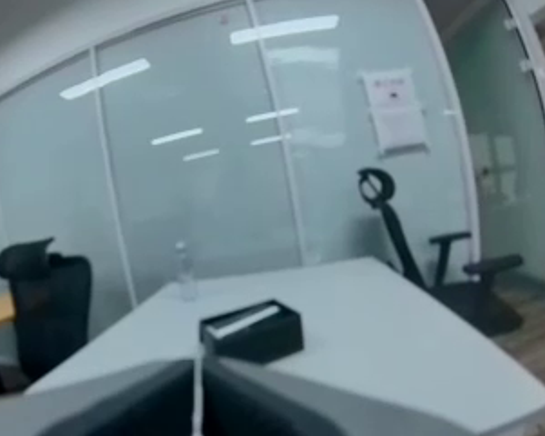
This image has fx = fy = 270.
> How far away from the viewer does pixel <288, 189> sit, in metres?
1.56 meters
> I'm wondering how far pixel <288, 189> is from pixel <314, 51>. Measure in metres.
0.84 meters
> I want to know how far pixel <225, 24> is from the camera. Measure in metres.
1.50 meters
